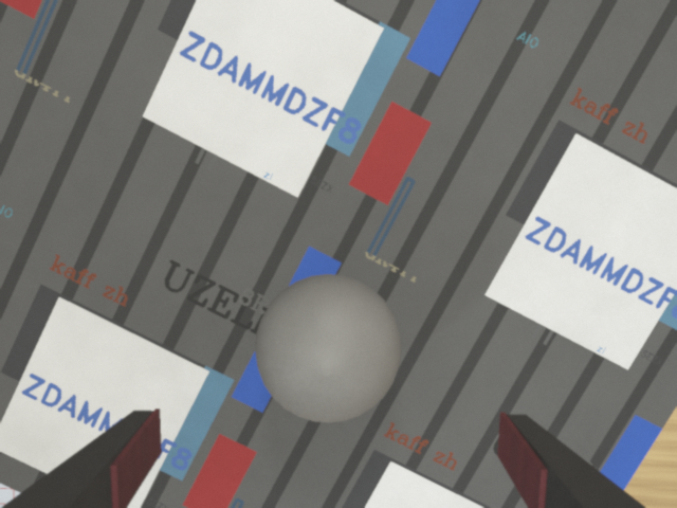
### distance from camera to the ball at (328, 348) (cm)?
20.6

### the depth at pixel (447, 141) (cm)?
26.0

### Distance, the ball at (328, 348) to pixel (141, 118) (cm)?
15.2

### Where along the depth axis is pixel (275, 49), counting from the camera (cm)?
25.5

### Report the depth value at pixel (465, 212). (in cm)
26.5

### For this image, determine the depth of pixel (452, 409). (in cm)
27.7

